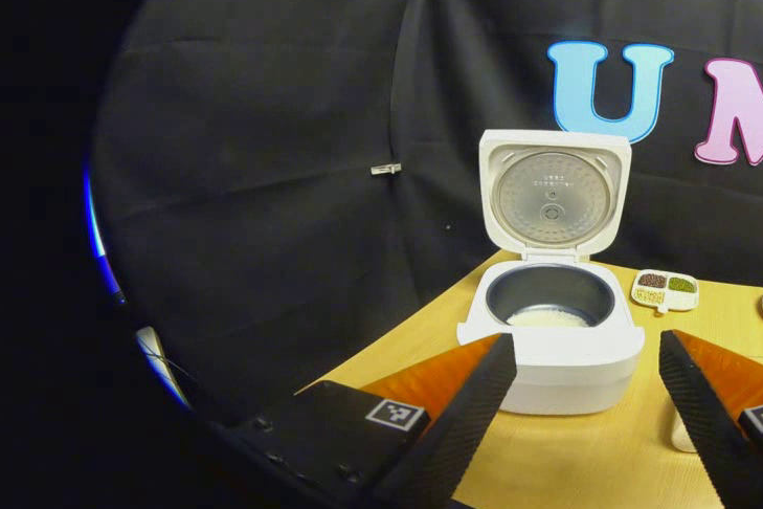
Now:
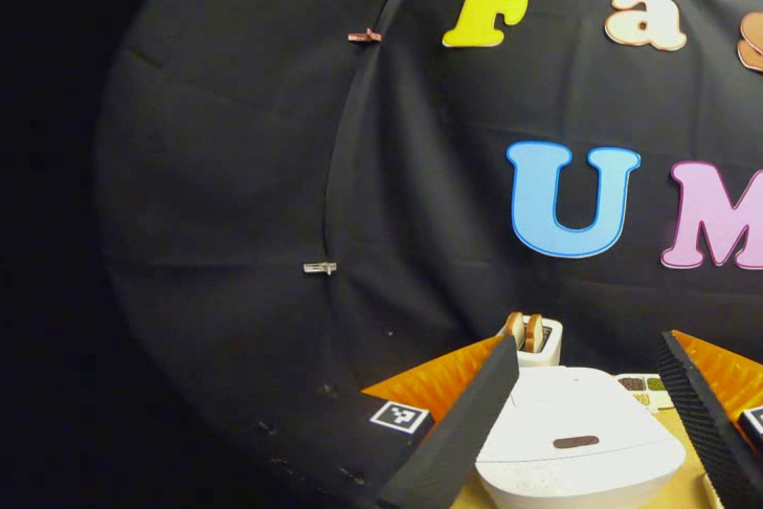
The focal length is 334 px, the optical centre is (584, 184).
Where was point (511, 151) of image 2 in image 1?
[551, 51]
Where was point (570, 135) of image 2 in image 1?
[606, 34]
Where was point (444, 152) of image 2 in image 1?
[493, 58]
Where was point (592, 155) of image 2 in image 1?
[627, 51]
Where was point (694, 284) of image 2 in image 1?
[727, 182]
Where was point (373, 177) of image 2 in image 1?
[432, 86]
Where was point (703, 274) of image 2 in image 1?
[737, 173]
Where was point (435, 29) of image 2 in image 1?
out of view
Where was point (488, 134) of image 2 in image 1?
[530, 38]
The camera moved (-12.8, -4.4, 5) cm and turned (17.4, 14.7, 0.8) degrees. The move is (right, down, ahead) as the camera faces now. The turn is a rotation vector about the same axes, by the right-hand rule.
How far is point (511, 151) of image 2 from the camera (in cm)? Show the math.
Match in image 1: (551, 51)
Lens distortion: too large to triangulate
Depth ≈ 81.0 cm
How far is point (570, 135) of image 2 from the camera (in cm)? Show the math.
Match in image 1: (606, 34)
Lens distortion: too large to triangulate
Depth ≈ 82.3 cm
